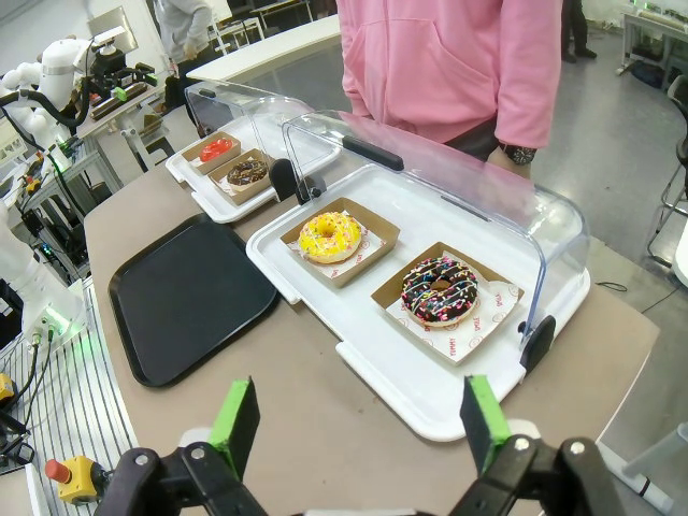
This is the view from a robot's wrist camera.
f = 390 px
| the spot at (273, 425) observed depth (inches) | 16.2 |
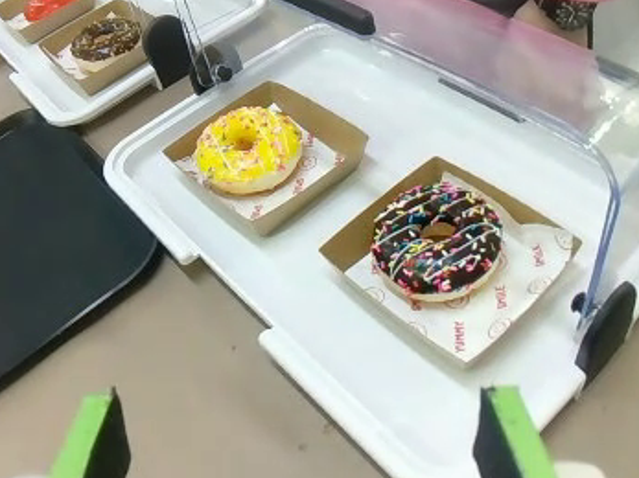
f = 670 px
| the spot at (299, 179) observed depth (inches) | 22.1 |
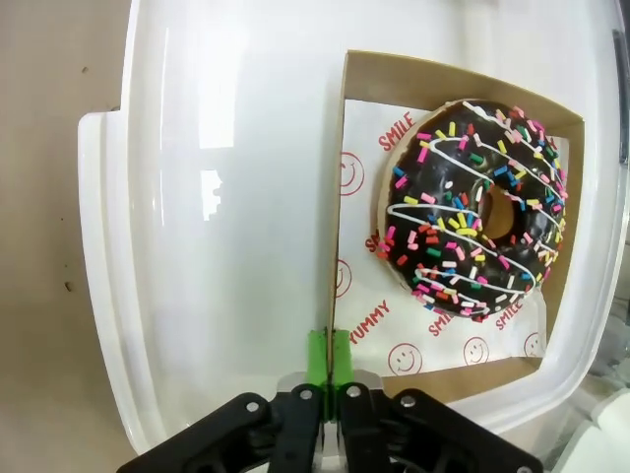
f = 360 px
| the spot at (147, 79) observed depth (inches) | 4.3 |
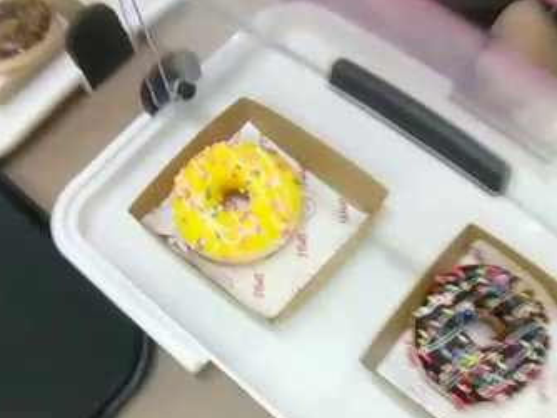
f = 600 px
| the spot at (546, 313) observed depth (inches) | 14.0 |
